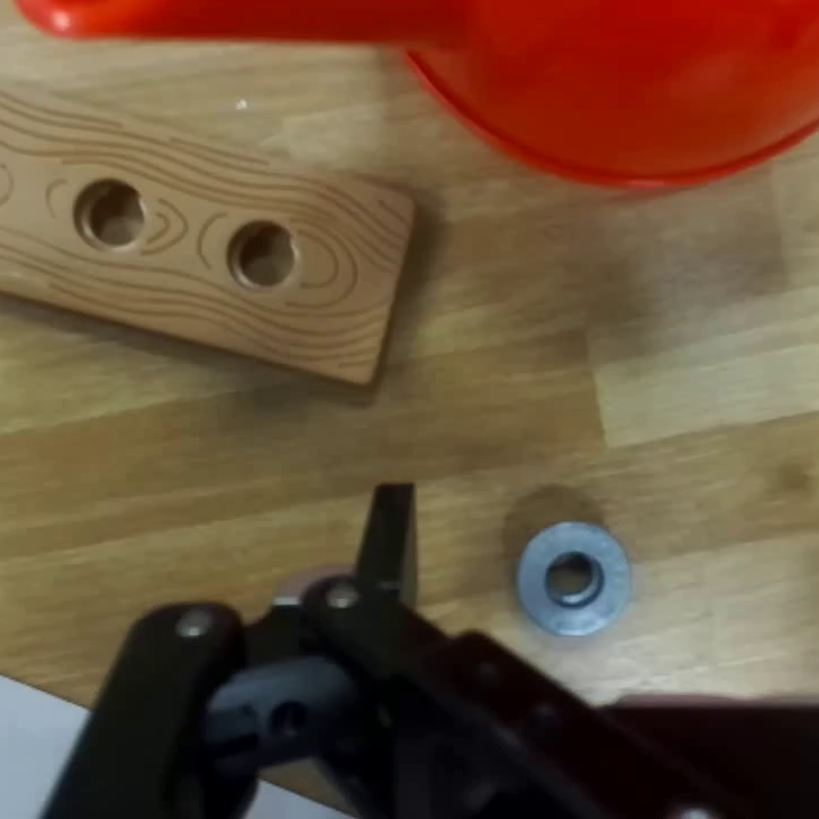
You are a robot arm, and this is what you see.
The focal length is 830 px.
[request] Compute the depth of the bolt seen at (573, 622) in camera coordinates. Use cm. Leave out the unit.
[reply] 17.0
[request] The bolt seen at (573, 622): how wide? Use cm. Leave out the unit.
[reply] 2.3
